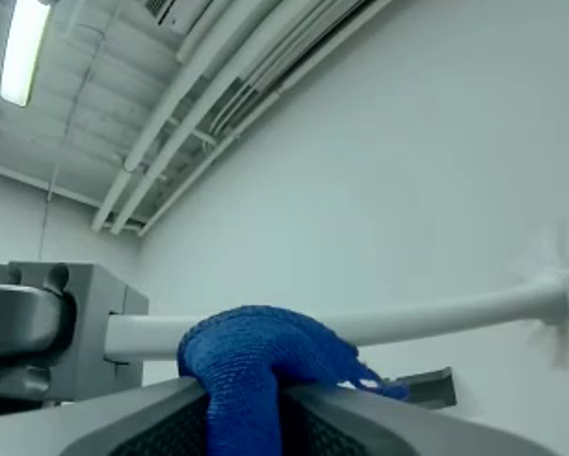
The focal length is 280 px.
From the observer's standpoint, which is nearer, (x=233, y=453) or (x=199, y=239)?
(x=233, y=453)

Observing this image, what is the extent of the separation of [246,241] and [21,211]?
2.047 m

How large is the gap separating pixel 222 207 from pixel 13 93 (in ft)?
4.694

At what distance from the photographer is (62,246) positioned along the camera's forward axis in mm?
1940

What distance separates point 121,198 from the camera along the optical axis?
222.2cm

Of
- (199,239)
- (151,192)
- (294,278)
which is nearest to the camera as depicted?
(294,278)

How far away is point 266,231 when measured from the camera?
1.277 metres

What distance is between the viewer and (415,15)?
39.81 inches

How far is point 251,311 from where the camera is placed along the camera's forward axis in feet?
0.318

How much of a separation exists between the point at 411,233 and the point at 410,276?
0.127 m

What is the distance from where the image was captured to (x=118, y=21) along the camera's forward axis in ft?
4.044

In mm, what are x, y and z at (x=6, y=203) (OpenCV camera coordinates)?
(-2281, -228, 1681)

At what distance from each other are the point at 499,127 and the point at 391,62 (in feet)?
1.798

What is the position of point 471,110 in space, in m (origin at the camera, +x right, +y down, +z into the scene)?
(0.579, -0.360, 0.767)

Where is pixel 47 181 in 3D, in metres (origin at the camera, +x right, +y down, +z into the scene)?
(-2.012, -0.423, 1.909)

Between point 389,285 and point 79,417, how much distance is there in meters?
0.847

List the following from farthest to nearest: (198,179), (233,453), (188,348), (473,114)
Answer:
(198,179)
(473,114)
(188,348)
(233,453)

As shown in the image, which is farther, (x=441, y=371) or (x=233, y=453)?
(x=441, y=371)

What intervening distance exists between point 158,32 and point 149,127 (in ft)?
1.894

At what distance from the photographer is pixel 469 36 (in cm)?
81.5

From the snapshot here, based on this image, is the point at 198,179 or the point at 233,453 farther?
the point at 198,179

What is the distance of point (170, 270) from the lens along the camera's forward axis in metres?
1.886

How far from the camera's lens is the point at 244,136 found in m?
1.691
